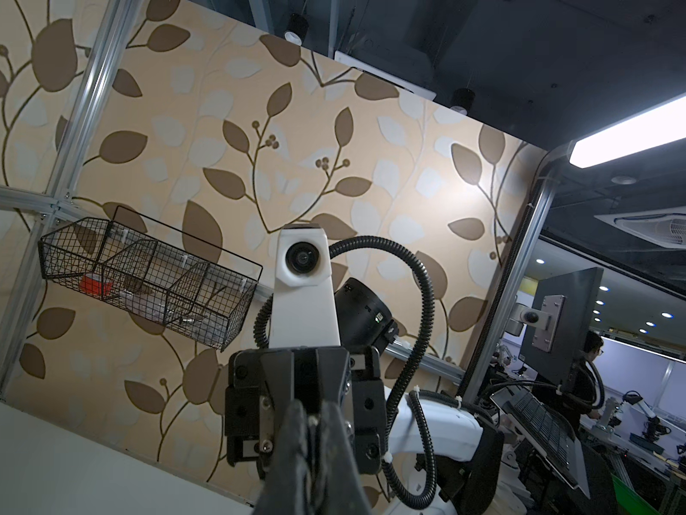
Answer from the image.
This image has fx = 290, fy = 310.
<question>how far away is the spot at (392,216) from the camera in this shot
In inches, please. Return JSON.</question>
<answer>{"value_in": 27}</answer>
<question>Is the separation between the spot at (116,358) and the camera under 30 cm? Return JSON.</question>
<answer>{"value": false}</answer>
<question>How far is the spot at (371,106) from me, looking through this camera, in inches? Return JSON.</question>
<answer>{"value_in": 27}</answer>
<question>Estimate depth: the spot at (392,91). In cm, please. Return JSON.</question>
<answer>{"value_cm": 68}</answer>
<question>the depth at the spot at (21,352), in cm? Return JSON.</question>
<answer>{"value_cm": 61}</answer>
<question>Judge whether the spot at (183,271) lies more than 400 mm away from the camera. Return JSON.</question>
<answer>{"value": true}</answer>
